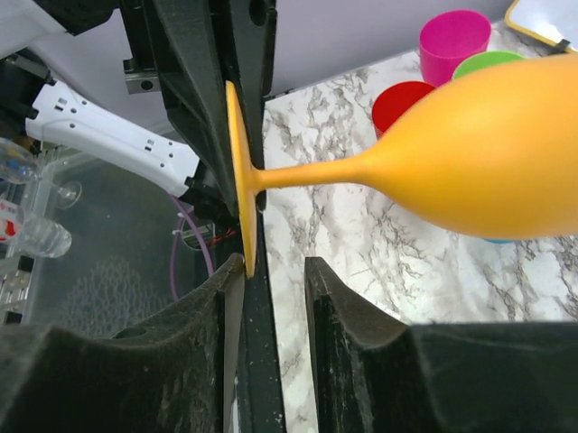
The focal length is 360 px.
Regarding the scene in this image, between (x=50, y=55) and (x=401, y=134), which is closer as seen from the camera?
(x=401, y=134)

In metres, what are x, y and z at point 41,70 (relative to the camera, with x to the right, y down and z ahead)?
(-0.285, -0.169, 0.401)

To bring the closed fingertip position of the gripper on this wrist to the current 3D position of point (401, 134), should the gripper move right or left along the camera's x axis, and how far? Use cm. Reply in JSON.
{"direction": "right", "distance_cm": 4.8}

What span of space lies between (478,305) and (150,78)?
0.444m

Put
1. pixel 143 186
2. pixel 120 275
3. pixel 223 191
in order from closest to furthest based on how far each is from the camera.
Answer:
pixel 223 191 < pixel 120 275 < pixel 143 186

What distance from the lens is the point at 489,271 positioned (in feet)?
1.498

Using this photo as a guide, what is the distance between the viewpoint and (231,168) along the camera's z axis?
149mm

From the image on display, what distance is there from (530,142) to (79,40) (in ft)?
2.350

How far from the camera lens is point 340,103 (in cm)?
65.5

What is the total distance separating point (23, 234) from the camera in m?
0.635

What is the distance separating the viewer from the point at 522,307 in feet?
1.405

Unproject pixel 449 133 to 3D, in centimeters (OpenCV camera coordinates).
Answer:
(5.3, -2.8, 11.8)

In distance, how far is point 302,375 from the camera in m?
0.474

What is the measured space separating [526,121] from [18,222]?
2.495 feet

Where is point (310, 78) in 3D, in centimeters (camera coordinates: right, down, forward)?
(4.0, -28.8, 72.8)

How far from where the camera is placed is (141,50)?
179 millimetres

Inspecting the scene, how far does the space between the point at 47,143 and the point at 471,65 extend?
2.949ft

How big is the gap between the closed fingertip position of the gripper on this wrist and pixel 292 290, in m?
0.391

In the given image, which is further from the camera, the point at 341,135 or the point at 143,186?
the point at 143,186

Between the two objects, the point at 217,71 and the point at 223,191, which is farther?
the point at 223,191

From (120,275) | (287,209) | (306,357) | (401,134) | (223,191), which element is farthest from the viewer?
(120,275)

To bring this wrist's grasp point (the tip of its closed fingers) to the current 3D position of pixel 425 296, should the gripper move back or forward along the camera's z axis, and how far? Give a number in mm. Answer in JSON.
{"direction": "forward", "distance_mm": 319}

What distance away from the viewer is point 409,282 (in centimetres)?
48.2

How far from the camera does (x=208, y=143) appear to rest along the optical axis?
17.3 cm

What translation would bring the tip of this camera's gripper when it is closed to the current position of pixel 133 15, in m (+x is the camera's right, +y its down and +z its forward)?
(-0.063, -0.108, 0.006)

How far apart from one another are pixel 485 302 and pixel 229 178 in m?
0.416
